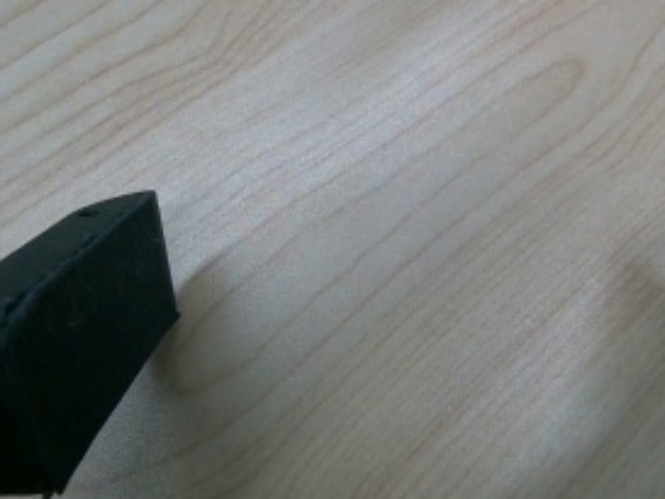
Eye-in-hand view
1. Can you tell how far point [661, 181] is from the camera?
Its depth is about 9.8 centimeters.
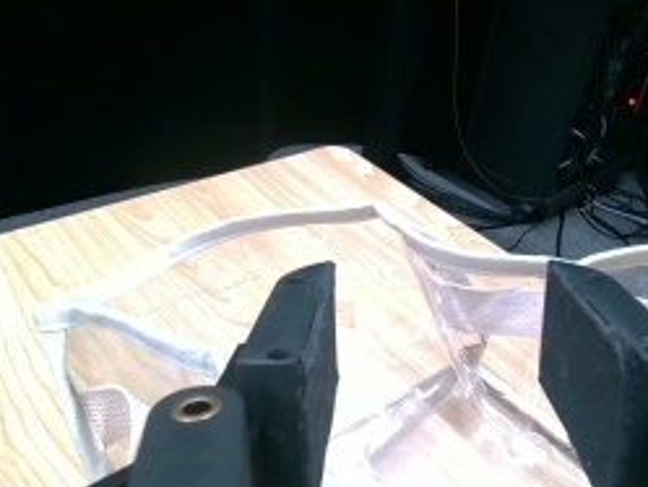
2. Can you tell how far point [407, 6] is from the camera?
Its depth is about 145.4 centimeters.
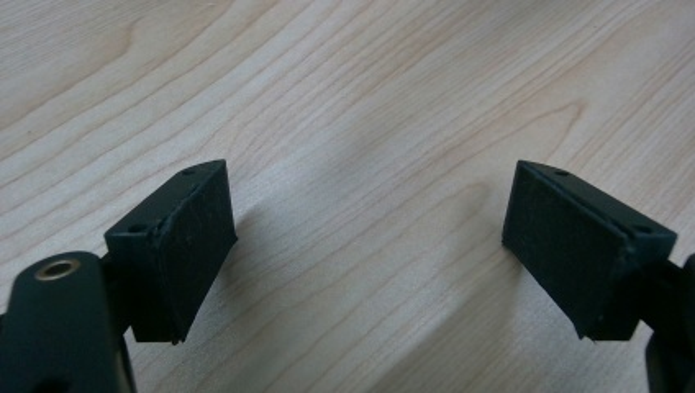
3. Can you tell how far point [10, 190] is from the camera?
Its depth is about 10.5 centimeters.
